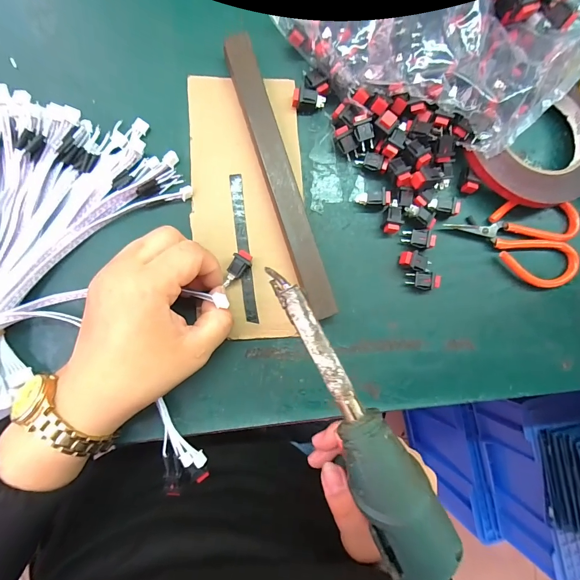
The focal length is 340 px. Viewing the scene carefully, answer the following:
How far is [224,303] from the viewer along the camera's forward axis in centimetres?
21.5

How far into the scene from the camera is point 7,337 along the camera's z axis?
0.227 m

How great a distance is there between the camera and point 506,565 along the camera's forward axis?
121.2cm

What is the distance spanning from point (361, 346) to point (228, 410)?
0.362 feet

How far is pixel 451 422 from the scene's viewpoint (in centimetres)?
81.7

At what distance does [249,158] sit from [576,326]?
30.5 cm

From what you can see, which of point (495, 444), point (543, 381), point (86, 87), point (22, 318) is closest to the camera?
point (22, 318)

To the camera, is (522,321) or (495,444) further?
(495,444)

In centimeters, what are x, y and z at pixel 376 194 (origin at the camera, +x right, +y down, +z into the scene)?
(6.6, -7.3, 25.7)

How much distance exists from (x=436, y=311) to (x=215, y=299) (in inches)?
6.91

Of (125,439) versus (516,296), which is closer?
(125,439)

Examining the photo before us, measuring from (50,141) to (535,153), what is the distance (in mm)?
376

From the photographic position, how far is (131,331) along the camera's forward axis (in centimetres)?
17.9

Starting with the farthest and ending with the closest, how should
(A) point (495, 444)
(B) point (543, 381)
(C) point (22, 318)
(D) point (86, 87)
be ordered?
(A) point (495, 444), (B) point (543, 381), (D) point (86, 87), (C) point (22, 318)

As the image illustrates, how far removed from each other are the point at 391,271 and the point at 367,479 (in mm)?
152

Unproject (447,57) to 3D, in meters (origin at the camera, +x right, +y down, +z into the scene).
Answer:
(0.109, -0.161, 0.233)

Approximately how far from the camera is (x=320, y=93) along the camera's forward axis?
0.257 m

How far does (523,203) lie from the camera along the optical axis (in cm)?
27.4

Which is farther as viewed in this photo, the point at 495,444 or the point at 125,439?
the point at 495,444

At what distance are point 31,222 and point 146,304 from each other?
0.121 meters

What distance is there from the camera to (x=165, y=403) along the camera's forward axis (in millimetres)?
237

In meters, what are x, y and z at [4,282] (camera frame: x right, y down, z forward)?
(-0.184, -0.005, 0.217)

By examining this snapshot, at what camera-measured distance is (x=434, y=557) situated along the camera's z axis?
167mm
